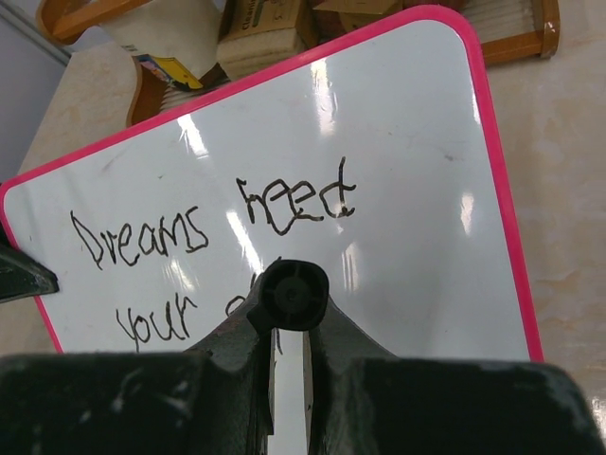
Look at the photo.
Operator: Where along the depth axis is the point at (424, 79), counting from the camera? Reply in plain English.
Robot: Maybe 169 millimetres.
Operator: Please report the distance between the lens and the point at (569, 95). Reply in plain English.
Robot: It's roughly 302 millimetres from the lens.
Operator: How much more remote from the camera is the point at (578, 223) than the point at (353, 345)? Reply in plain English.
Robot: It's 185 millimetres farther away.
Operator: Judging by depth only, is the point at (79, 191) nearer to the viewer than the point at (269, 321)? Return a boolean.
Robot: false
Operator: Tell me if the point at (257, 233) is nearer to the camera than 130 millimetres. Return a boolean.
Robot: false
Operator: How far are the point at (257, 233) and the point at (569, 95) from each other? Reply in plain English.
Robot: That's roughly 284 millimetres.
